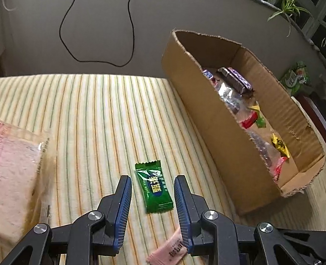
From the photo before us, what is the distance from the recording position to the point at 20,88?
167 millimetres

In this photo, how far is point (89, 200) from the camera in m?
0.13

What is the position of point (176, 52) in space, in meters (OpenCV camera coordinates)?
(0.018, -0.104, 0.223)

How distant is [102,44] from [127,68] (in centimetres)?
12.4

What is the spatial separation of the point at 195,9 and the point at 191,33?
289 millimetres

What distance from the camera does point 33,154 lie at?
4.11 inches

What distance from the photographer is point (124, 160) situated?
16.5 cm

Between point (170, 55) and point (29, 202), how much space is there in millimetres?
235

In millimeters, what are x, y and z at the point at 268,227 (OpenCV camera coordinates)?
(49, 43, 65)

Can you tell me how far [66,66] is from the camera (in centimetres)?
48.8

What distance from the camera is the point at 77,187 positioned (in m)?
0.14

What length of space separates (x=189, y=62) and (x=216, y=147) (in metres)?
0.10

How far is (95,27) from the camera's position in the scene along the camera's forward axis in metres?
0.42

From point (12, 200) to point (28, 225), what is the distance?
0.79 inches

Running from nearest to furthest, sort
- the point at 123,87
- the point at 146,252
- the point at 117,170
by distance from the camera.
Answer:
the point at 146,252
the point at 117,170
the point at 123,87

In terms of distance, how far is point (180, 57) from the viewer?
21.8 cm

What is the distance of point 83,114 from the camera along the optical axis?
0.586 ft

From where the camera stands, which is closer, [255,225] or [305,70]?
[255,225]

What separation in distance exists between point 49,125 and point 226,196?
196 millimetres

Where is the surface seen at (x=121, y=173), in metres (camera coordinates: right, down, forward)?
(-0.036, 0.037, 0.157)

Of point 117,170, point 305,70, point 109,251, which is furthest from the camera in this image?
point 305,70

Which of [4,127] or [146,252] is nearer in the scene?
[4,127]

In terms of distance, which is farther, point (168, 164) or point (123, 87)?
point (123, 87)
